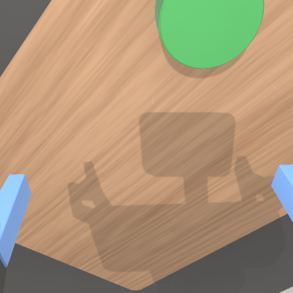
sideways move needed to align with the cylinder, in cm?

right 3 cm

